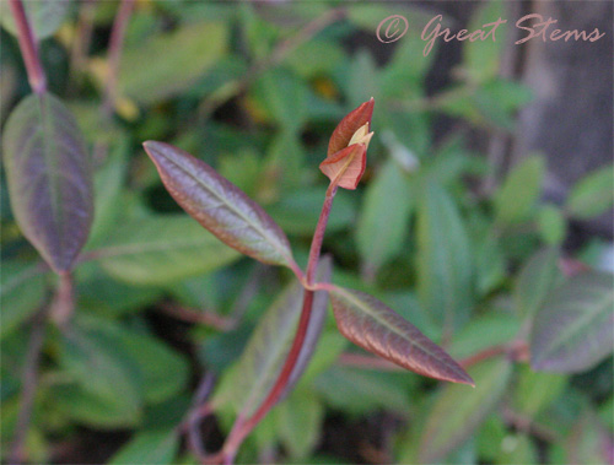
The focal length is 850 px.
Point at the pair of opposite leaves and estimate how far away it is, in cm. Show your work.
Pixel: (276, 245)
Opposite edges: (146, 142), (473, 383)
Span in the image = sqrt((473 - 146)^2 + (383 - 142)^2) = 406 px
Physical span ≈ 9.1 cm
Depth = focal length * physical span / span in the image = 850 * 9.1 / 406 = 19.1 cm
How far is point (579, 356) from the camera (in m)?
0.235
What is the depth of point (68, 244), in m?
0.214
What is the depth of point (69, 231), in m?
0.216
